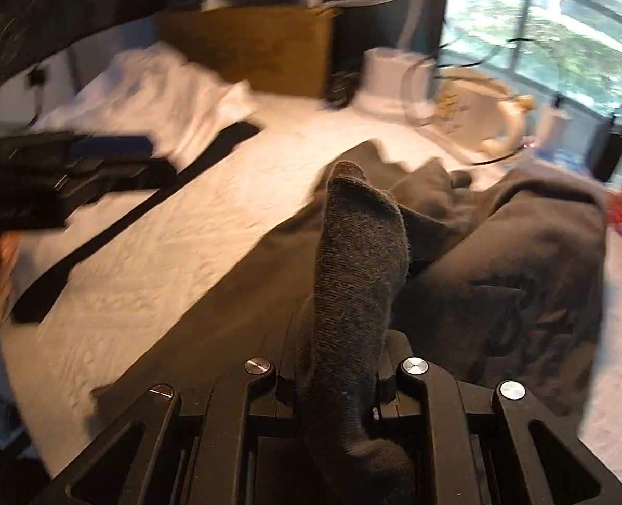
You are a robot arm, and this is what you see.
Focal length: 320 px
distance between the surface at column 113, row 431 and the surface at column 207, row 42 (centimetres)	45
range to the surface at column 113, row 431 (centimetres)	5
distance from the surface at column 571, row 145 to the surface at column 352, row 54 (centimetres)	32
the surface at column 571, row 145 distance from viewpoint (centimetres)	29
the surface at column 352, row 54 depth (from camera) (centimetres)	38
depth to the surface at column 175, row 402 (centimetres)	7
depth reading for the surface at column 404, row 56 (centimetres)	34
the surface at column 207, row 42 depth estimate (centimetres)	35
